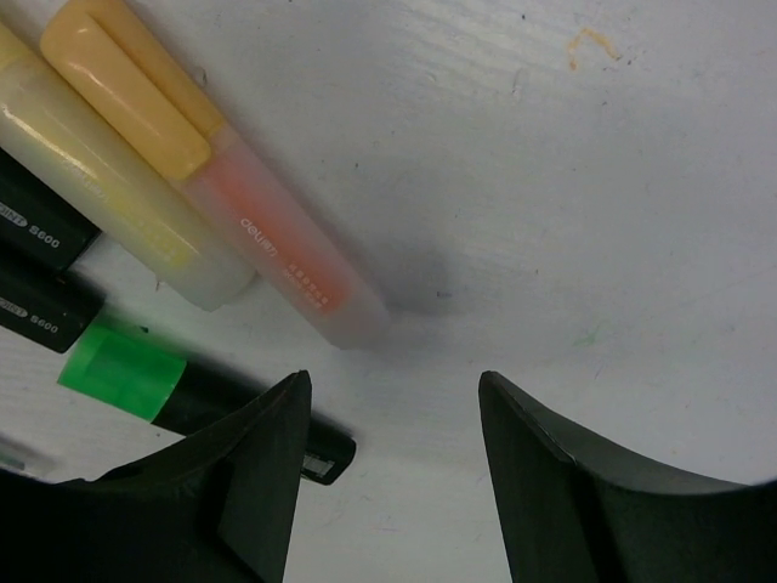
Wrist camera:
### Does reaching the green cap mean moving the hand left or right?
Left.

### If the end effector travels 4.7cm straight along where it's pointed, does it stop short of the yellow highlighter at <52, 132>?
No.

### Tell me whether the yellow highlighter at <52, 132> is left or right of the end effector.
Left.

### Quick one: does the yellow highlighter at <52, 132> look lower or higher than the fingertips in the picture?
Higher.

